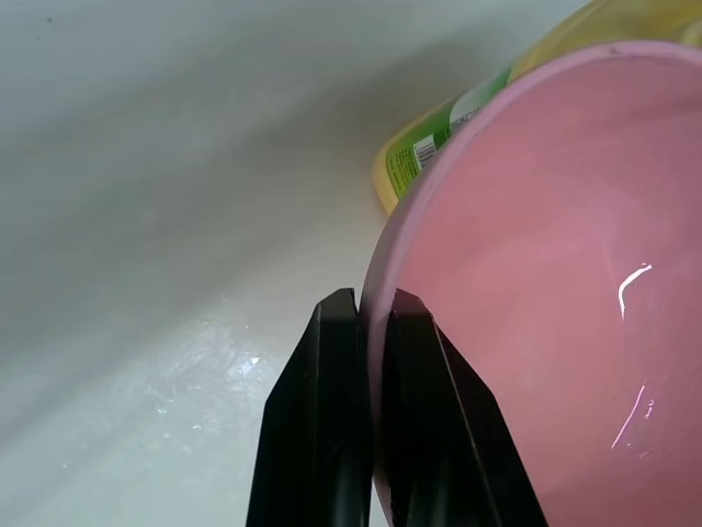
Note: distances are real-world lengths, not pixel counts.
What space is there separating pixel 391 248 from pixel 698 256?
13.0 cm

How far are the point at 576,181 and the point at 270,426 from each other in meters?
0.12

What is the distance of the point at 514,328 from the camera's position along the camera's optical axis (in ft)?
0.46

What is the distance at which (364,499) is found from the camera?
5.9 centimetres

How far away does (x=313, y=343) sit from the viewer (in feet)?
0.23

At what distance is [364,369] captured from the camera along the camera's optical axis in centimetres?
6.7

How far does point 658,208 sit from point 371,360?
0.399ft

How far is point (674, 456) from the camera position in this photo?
149 millimetres

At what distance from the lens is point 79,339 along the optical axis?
8.13 inches

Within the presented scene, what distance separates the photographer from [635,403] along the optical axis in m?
0.15

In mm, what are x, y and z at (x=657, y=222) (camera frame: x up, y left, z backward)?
(13, -103, -141)

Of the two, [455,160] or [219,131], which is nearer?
[455,160]

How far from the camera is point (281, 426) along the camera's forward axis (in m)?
0.06

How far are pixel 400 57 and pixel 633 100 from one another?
190 mm

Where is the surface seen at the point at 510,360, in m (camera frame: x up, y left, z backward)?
(-0.032, -0.054, -0.140)

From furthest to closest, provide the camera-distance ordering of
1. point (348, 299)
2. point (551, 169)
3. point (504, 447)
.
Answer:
1. point (551, 169)
2. point (348, 299)
3. point (504, 447)

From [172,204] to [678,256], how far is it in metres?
0.22

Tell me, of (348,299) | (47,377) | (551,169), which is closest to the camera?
(348,299)

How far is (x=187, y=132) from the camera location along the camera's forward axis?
22.6cm

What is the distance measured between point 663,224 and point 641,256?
0.040 feet

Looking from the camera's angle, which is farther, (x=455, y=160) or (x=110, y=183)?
(x=110, y=183)

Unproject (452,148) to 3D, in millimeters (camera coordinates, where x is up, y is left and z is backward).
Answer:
(20, -19, -75)
